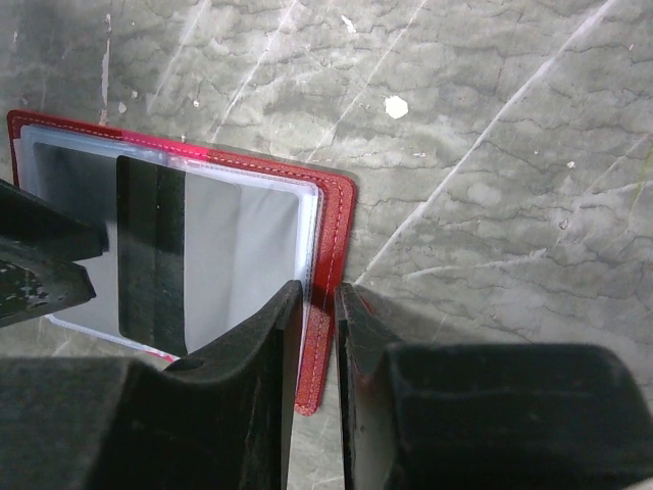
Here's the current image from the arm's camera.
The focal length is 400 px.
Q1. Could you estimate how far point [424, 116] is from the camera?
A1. 12.7 cm

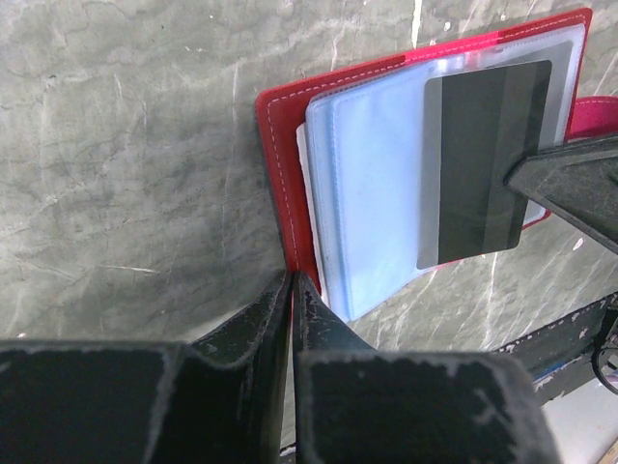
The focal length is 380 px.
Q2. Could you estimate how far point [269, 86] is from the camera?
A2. 11.7 cm

